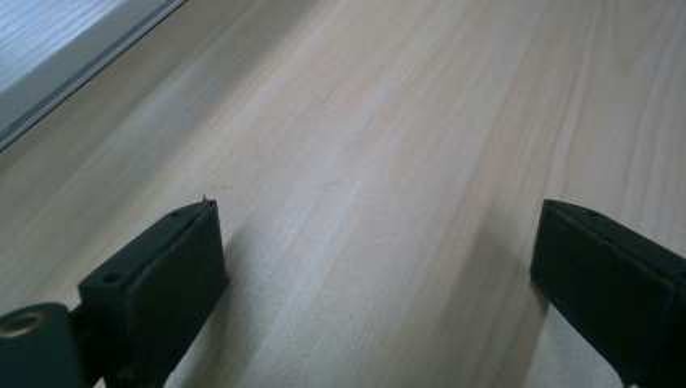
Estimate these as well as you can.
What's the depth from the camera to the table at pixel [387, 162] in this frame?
15.5 cm.
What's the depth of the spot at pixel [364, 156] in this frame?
15.8 cm.
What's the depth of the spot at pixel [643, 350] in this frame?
6.7 cm.
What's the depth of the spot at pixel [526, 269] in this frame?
13.0 cm.
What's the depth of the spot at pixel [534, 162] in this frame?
15.1 cm.
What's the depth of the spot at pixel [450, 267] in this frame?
13.2 cm.
